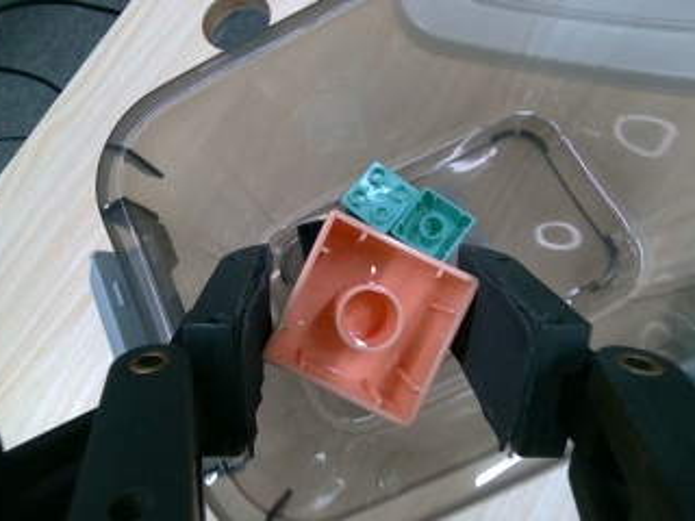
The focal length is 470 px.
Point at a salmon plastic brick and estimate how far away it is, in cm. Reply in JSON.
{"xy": [376, 309], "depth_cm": 9.6}
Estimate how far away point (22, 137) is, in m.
1.115
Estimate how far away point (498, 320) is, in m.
0.084
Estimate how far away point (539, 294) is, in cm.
8.2
